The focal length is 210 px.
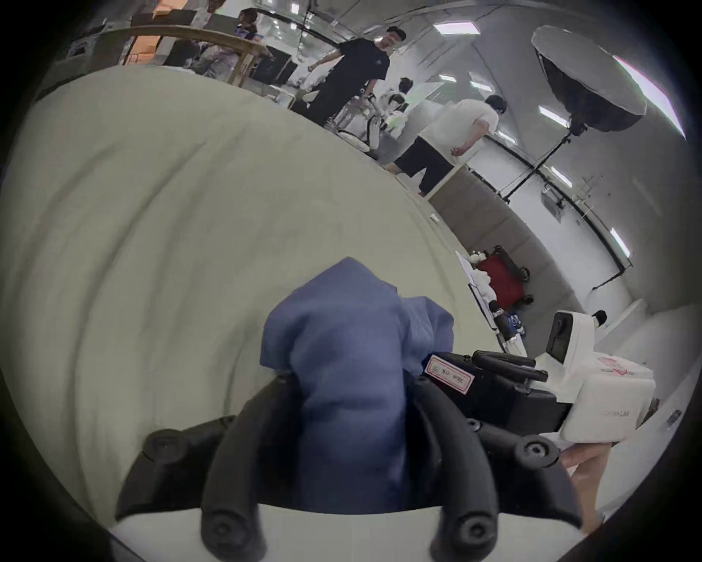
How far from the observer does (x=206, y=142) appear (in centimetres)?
19.6

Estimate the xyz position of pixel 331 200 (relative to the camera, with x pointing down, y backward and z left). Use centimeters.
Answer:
(-12.6, -30.6, 3.2)

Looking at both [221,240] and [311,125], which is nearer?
[221,240]

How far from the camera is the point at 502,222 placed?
849 millimetres

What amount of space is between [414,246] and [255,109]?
0.575 metres

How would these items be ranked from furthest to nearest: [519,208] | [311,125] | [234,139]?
[519,208], [311,125], [234,139]

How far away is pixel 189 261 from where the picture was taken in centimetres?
11.3

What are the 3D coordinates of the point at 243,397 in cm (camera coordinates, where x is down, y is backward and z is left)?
(6.3, -9.2, 5.9)

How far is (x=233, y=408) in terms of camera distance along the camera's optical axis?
0.085 metres

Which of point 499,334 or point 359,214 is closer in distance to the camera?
point 359,214

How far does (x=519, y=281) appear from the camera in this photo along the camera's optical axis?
70.4 centimetres

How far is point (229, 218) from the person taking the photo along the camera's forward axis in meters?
0.157

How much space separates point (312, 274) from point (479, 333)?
406mm

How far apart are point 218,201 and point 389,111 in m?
2.968

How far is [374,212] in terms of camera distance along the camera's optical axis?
1.310 ft

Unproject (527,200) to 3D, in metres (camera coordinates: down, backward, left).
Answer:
(-2.546, -4.654, -5.506)

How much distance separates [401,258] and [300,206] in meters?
0.185

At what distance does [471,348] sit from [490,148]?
8689 millimetres

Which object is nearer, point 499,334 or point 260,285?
point 260,285

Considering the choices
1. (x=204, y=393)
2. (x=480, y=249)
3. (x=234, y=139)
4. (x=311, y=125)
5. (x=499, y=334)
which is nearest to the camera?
(x=204, y=393)

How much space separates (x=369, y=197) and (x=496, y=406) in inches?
17.49

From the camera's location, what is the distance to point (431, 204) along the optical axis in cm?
121.8

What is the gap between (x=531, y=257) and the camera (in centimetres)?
71.3
